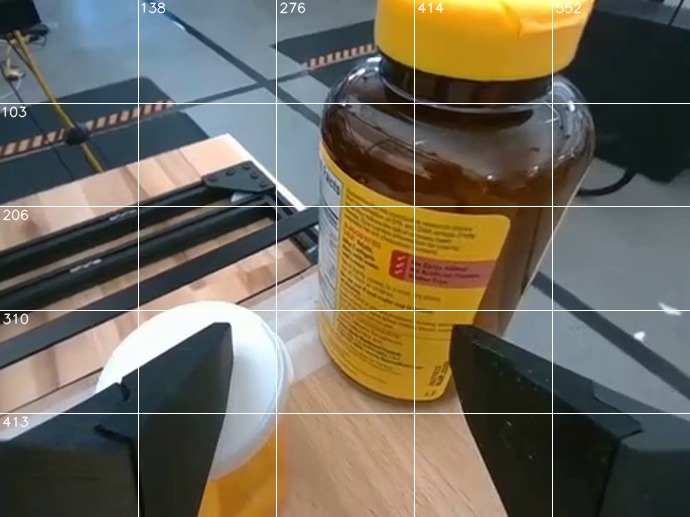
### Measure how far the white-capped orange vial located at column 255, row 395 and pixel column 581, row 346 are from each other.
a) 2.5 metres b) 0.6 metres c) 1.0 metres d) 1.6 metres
d) 1.6 metres

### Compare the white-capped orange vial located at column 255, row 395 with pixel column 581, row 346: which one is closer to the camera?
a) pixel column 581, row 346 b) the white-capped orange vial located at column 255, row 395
b) the white-capped orange vial located at column 255, row 395

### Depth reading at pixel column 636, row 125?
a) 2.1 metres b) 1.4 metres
a) 2.1 metres

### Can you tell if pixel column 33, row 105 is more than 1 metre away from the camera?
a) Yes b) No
a) Yes

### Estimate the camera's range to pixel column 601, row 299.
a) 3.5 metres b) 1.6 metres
b) 1.6 metres

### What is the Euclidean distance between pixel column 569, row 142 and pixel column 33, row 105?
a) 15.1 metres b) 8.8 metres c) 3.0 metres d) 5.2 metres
c) 3.0 metres

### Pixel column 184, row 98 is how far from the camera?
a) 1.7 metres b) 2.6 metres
b) 2.6 metres

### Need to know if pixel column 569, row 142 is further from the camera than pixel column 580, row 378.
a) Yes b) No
a) Yes

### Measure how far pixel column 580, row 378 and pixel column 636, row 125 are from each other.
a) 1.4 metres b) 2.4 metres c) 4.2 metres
b) 2.4 metres

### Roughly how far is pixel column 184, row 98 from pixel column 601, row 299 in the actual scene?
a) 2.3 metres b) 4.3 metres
a) 2.3 metres

